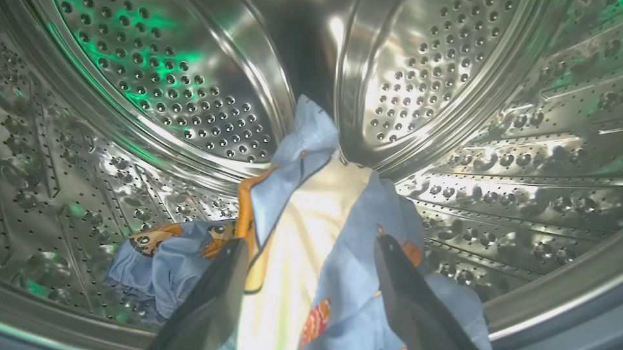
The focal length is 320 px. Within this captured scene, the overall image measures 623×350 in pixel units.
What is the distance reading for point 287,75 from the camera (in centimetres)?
29.4

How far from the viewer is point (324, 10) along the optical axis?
267 millimetres

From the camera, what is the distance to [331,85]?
295 millimetres

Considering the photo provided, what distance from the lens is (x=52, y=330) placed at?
127 millimetres

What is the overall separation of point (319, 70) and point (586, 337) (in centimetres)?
25.6

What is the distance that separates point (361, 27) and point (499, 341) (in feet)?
0.819

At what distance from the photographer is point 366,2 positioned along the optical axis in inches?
10.48

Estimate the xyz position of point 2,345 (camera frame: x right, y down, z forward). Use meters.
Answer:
(-0.117, 0.064, 0.114)

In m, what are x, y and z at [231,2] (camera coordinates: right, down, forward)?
(-0.064, -0.138, 0.259)

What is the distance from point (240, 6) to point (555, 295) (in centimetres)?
28.4

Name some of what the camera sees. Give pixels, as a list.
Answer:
- blue-and-cream garment (300,221)

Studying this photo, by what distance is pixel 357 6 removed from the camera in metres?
0.267

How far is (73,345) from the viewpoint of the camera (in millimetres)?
127

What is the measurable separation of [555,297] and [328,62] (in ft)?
0.776

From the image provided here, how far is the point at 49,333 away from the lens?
12.6 cm
